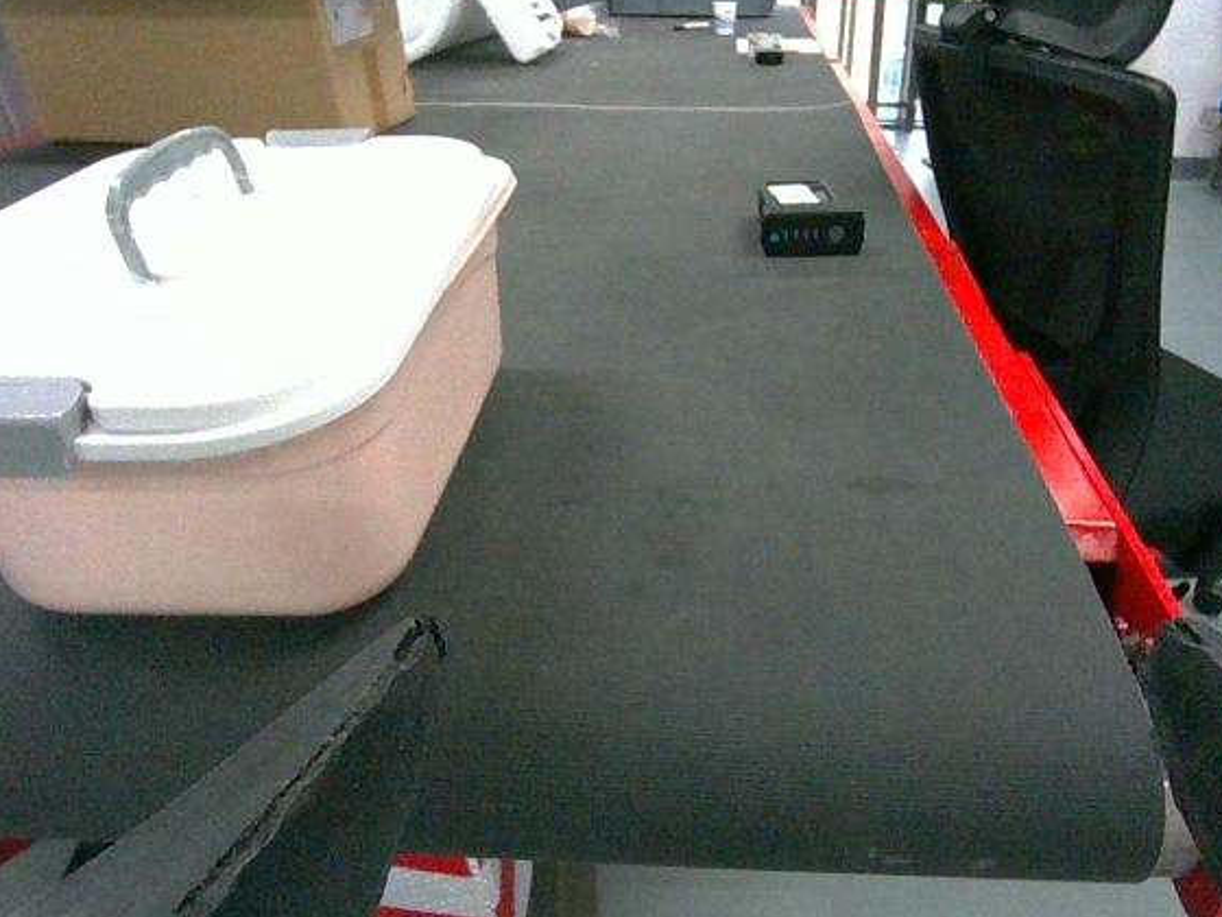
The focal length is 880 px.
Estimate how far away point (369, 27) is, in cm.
127.4
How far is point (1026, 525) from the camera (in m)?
0.482
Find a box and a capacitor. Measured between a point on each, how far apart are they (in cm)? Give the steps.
Box: pixel (238, 525), depth ≈ 36.2 cm
Capacitor: pixel (812, 215), depth ≈ 85.2 cm
Difference across the image ≈ 39.4 cm
Depth difference = 85.2 - 36.2 = 49.0 cm
Straight-line distance = √(difference across the image² + depth difference²) = √(39.4² + 49.0²) = 62.9 cm
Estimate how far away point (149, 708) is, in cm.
37.8
